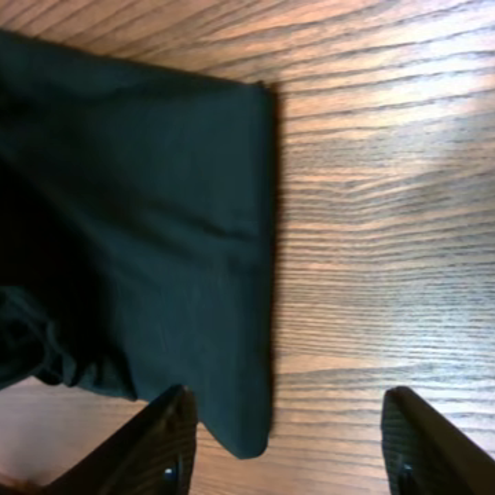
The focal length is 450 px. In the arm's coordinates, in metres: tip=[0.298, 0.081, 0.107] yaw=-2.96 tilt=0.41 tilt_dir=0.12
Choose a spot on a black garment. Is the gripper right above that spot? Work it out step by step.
Black garment: at (63, 169)
Going straight down, the gripper lands at: (397, 230)
Gap right in the picture: about -0.170 m
Gap up in the picture: about 0.014 m
Picture right, in the arm's axes = (cos(yaw), sin(yaw)) = (cos(-2.96), sin(-2.96)) = (-0.984, -0.181)
Picture up, in the arm's axes = (-sin(yaw), cos(yaw)) = (0.181, -0.984)
Move = gap right * picture right + gap up * picture up = -0.170 * (-0.984, -0.181) + 0.014 * (0.181, -0.984) = (0.170, 0.017) m
Target = tip + move = (0.298, 0.081) + (0.170, 0.017) = (0.468, 0.098) m
Length of the move = sqrt(0.170^2 + 0.017^2) = 0.171 m
Lined up (within 0.02 m)? 0.171 >= 0.02, so no
